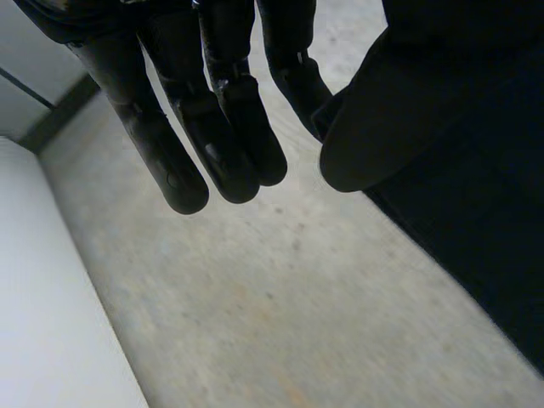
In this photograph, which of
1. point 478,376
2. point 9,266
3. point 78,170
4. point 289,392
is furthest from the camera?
point 78,170

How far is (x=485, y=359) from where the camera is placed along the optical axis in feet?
1.450

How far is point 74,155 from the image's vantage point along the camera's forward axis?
1.084 meters

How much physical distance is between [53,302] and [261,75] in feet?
2.348

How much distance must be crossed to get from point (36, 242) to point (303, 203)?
0.638 m

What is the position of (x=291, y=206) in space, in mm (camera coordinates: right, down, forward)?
(38, -1, 667)

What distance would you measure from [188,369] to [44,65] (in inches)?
42.78

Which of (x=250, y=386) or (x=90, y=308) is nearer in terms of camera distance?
(x=250, y=386)

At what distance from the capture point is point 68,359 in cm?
59.6

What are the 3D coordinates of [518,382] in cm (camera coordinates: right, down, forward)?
(31.2, 22.2, 41.9)

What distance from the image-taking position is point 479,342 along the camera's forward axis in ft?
1.484

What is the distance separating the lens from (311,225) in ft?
2.068

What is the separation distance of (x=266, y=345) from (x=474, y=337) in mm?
316

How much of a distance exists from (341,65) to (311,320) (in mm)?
575

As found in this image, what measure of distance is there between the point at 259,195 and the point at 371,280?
29.2 cm

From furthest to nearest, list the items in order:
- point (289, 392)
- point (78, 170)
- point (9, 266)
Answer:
point (78, 170), point (9, 266), point (289, 392)

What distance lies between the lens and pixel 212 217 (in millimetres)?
739

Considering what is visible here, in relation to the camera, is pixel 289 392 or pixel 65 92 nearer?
pixel 289 392

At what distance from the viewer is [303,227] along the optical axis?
637 millimetres

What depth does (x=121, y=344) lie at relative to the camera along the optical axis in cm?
69.4

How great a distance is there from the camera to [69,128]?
117.7cm

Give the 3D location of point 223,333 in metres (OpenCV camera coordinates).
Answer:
(-0.090, 0.233, 0.611)

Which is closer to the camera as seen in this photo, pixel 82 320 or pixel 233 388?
pixel 233 388
